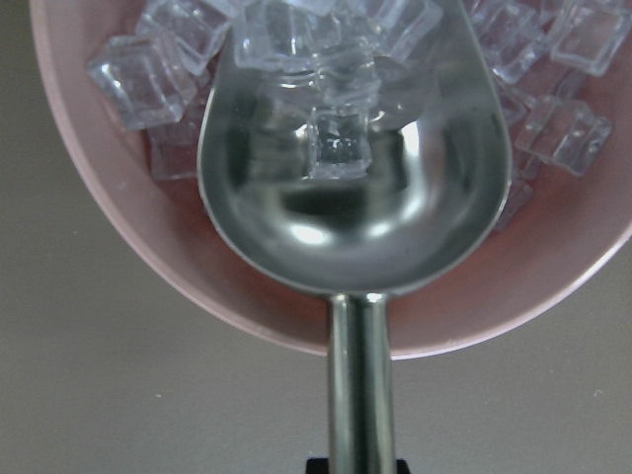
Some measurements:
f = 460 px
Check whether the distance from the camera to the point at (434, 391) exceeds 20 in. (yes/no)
no
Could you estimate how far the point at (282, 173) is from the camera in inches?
Approximately 6.1 in.
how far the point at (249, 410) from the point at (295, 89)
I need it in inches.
~6.3 in
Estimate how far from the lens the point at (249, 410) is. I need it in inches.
Approximately 9.2 in.
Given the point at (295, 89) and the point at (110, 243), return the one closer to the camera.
The closer one is the point at (295, 89).
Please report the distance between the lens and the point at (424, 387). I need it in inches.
9.8 in.
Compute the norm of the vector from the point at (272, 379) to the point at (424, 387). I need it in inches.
Roughly 3.3 in in a straight line.
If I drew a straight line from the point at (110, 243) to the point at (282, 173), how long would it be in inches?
The distance is about 4.2 in.
